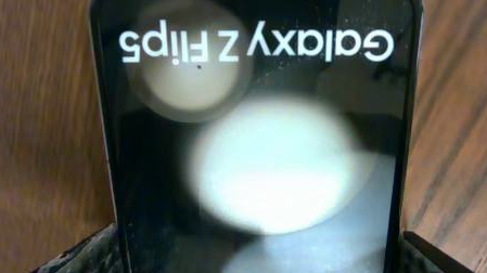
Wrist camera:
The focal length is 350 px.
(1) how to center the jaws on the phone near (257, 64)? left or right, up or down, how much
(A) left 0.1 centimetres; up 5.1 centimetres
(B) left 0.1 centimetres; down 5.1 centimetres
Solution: A
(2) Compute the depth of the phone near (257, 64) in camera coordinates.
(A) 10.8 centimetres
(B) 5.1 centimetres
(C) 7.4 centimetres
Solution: C
